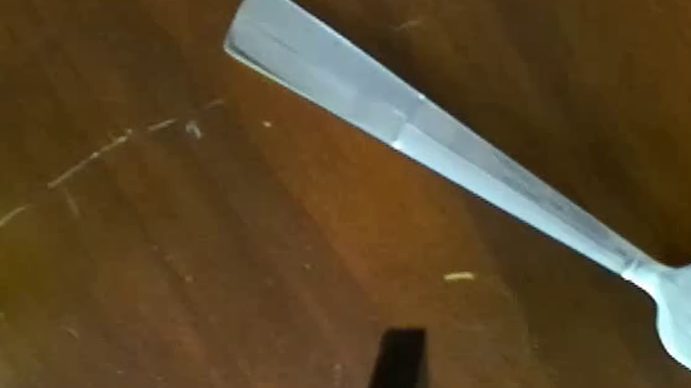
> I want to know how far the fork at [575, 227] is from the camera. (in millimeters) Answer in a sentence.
The camera sees the fork at [575, 227] at a depth of 208 millimeters.
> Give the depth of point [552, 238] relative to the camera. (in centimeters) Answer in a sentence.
From the viewpoint of this photo, point [552, 238] is 21.1 centimeters away.
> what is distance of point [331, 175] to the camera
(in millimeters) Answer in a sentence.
The distance from the camera to point [331, 175] is 229 millimeters.
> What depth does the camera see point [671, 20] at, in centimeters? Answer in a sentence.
Point [671, 20] appears at a camera distance of 20.2 centimeters.
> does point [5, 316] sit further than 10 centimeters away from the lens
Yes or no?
yes
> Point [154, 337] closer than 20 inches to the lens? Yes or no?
yes
